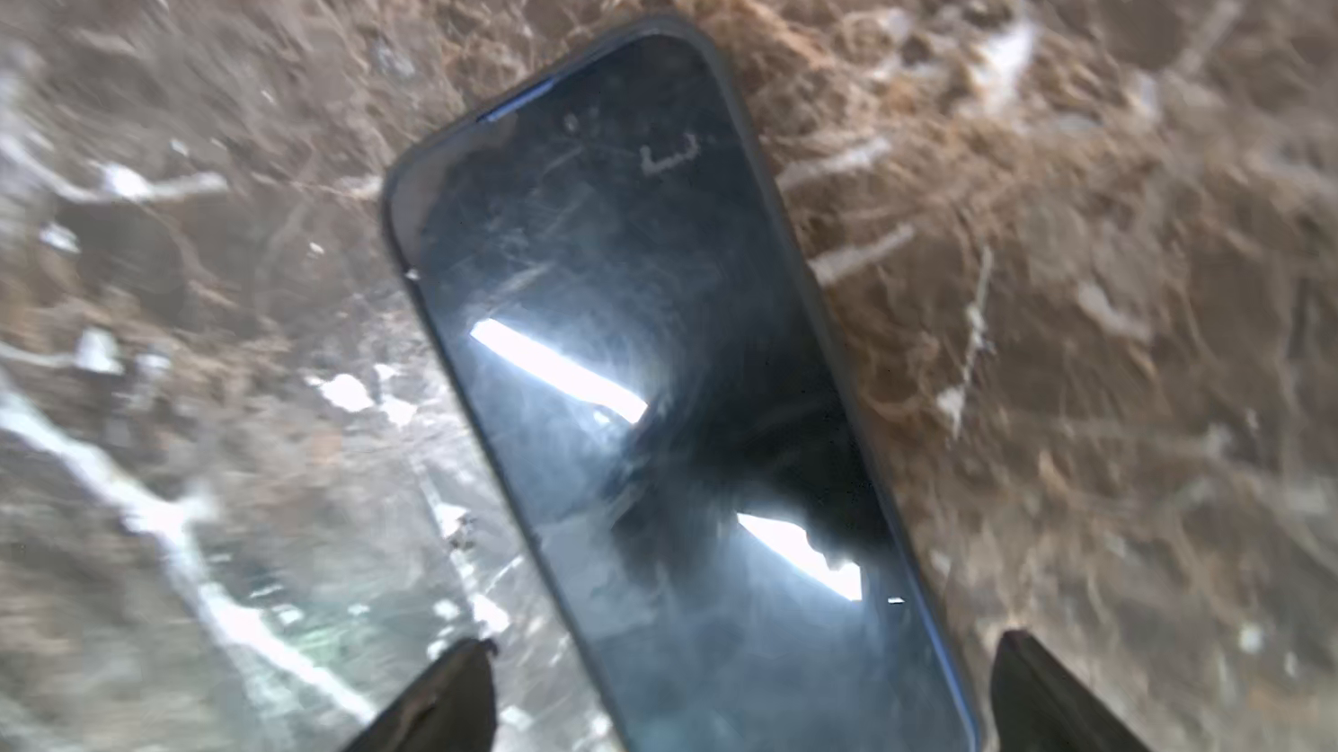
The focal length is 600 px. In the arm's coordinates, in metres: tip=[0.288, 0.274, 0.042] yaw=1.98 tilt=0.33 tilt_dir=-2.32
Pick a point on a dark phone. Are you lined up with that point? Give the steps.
Dark phone: pixel (674, 425)
Where the gripper would land: (753, 578)
Error right in the picture: about -0.015 m
Error up in the picture: about 0.028 m
Picture right, in the arm's axes = (cos(yaw), sin(yaw)) = (cos(1.98), sin(1.98)) = (-0.398, 0.917)
Picture up, in the arm's axes = (-sin(yaw), cos(yaw)) = (-0.917, -0.398)
Move = error right * picture right + error up * picture up = -0.015 * (-0.398, 0.917) + 0.028 * (-0.917, -0.398) = (-0.020, -0.025) m
Goal = tip + move = (0.288, 0.274) + (-0.020, -0.025) = (0.268, 0.249) m
Length of the move = sqrt((-0.020)^2 + (-0.025)^2) = 0.032 m
Lined up (within 0.02 m)? 0.032 >= 0.02, so no
